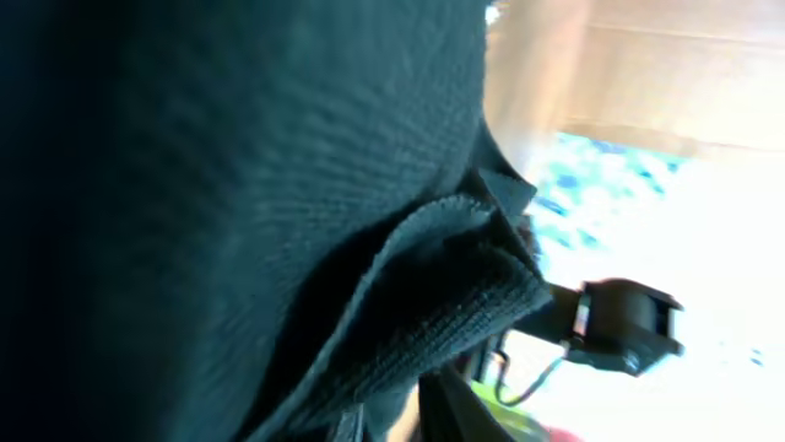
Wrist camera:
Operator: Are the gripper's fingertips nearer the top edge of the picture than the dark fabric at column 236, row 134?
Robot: No.
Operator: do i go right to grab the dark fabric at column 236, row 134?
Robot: No.
